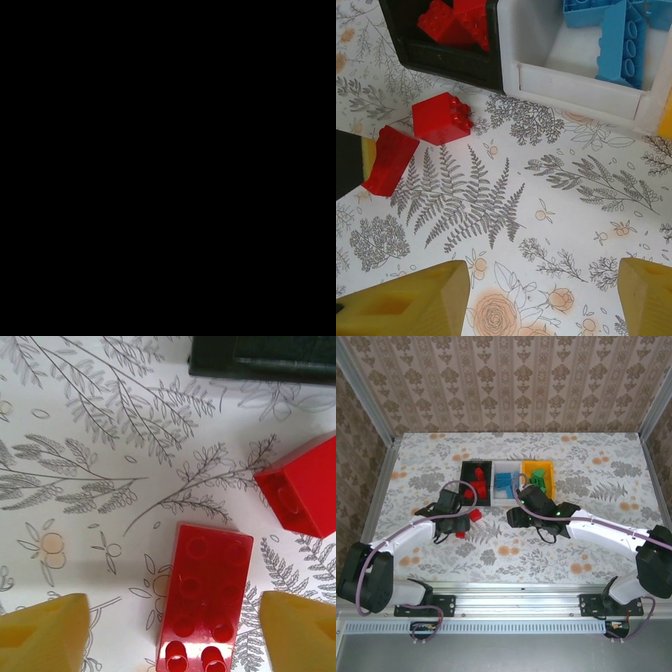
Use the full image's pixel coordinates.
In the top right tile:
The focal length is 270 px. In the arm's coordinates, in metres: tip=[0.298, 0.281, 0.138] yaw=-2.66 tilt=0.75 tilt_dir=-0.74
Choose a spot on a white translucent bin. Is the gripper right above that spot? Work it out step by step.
White translucent bin: at (580, 86)
Going straight down, the gripper lands at: (591, 252)
Offset right in the image ≈ 0.006 m (measured parallel to the ground, though from here the point appears left of the landing spot)
Offset up in the image ≈ 0.112 m
Image right, in the arm's axes = (cos(yaw), sin(yaw)) = (cos(-2.66), sin(-2.66)) = (-0.886, -0.463)
Image up, in the arm's axes = (-sin(yaw), cos(yaw)) = (0.463, -0.886)
Move = offset right × image right + offset up × image up = 0.006 × (-0.886, -0.463) + 0.112 × (0.463, -0.886) = (0.047, -0.102) m
Target = tip + move = (0.298, 0.281) + (0.047, -0.102) = (0.345, 0.179) m
Length of the move = √(0.047² + (-0.102)²) = 0.112 m
Lined up (within 0.02 m)? 0.112 ≥ 0.02, so no
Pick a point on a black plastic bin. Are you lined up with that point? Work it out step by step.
Black plastic bin: at (441, 59)
Going straight down, the gripper lands at: (591, 252)
Offset right in the image ≈ -0.113 m
Offset up in the image ≈ 0.164 m
Image right, in the arm's axes = (cos(yaw), sin(yaw)) = (cos(-2.66), sin(-2.66)) = (-0.886, -0.463)
Image up, in the arm's axes = (-sin(yaw), cos(yaw)) = (0.463, -0.886)
Move = offset right × image right + offset up × image up = -0.113 × (-0.886, -0.463) + 0.164 × (0.463, -0.886) = (0.176, -0.093) m
Target = tip + move = (0.298, 0.281) + (0.176, -0.093) = (0.474, 0.188) m
Length of the move = √(0.176² + (-0.093)²) = 0.199 m
Lined up (within 0.02 m)? 0.199 ≥ 0.02, so no
